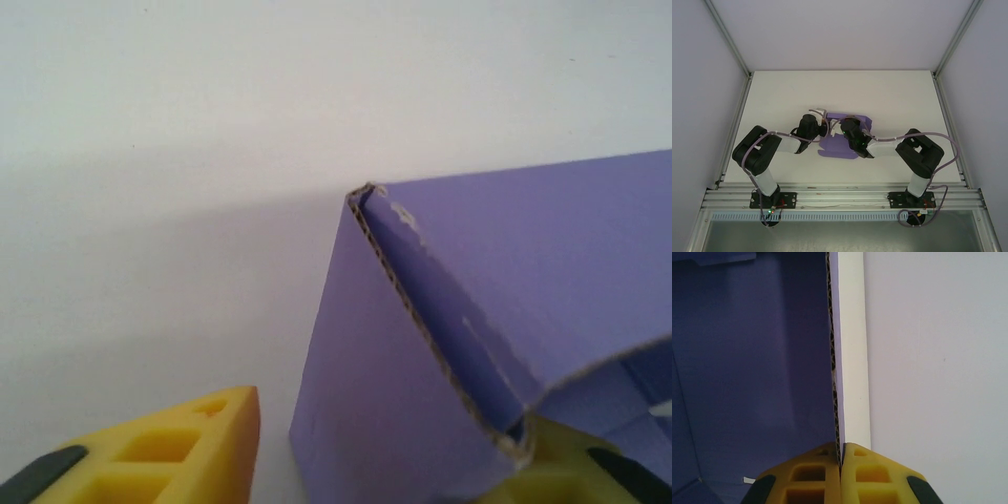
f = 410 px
how far is the paper box seen at <378, 421> away from the gripper tips
I need it in cm. Round it. Answer in JSON.
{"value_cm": 2}
